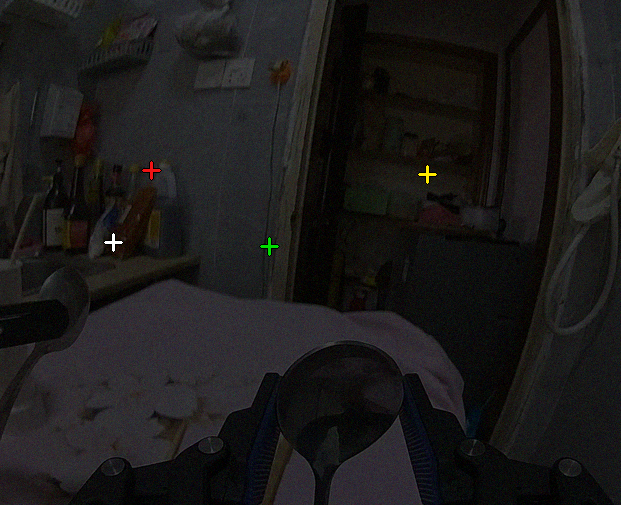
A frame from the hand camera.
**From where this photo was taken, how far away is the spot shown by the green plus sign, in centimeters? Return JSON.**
{"estimate_cm": 85.3}

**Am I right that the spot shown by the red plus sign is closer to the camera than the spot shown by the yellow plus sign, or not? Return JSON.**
{"estimate": true}

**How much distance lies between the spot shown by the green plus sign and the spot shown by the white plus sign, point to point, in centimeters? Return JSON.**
{"estimate_cm": 41.6}

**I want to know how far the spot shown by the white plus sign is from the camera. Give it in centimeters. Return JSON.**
{"estimate_cm": 76.8}

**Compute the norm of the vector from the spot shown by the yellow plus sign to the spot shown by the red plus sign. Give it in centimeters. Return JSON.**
{"estimate_cm": 163.7}

